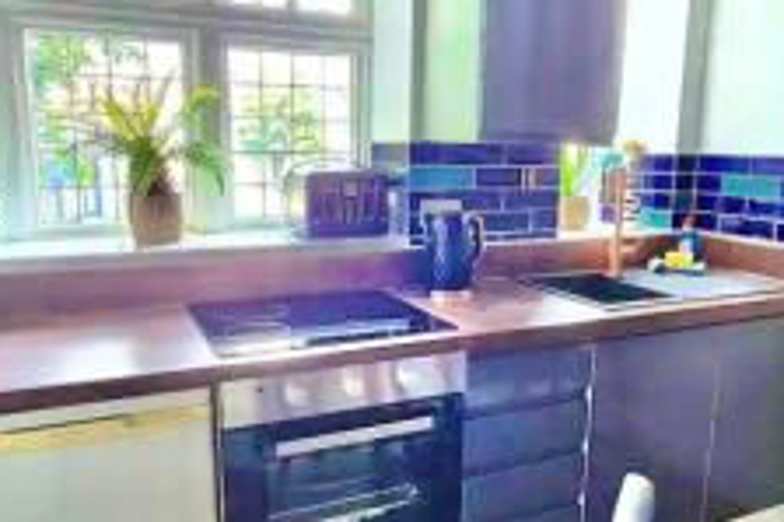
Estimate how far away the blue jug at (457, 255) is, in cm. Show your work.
Edges: (454, 207), (454, 292)
Actual size ~ 23.9 cm
Size in the image = 292 - 207 = 85 px
Focal length ~ 700 px
Depth = focal length * actual size / size in the image = 700 * 23.9 / 85 = 196.8 cm
